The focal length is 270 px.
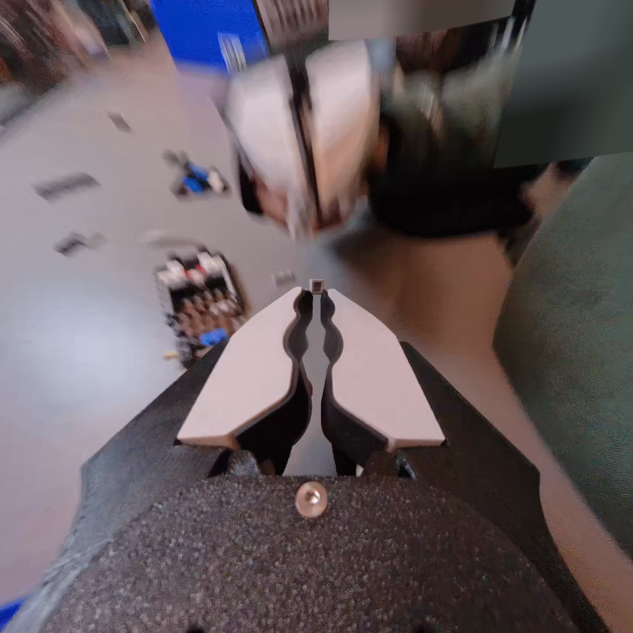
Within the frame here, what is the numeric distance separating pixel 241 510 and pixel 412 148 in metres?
0.283

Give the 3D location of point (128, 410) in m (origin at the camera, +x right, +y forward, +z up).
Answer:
(-0.116, 0.164, -0.058)

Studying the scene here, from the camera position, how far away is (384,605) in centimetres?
3.8

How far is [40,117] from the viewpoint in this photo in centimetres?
35.4

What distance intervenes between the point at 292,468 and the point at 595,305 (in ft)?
0.625

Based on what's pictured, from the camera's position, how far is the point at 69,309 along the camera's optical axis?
19.9 cm

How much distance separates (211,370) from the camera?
81 millimetres

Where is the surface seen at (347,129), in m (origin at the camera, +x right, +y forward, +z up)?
(0.010, 0.086, 0.061)

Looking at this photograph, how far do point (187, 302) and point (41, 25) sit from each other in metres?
0.518

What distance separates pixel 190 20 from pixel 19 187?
43.0 centimetres

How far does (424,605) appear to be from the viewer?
0.038m

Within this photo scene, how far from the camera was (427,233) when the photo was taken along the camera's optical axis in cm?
26.0

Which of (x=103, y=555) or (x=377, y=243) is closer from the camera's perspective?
(x=103, y=555)

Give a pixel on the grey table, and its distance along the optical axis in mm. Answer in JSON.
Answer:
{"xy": [85, 342], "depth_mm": 185}

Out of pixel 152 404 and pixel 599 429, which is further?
pixel 599 429

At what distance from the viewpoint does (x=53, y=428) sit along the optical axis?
0.156 metres

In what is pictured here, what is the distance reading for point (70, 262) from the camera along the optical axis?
22.3 cm

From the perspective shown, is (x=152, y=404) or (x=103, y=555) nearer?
(x=103, y=555)
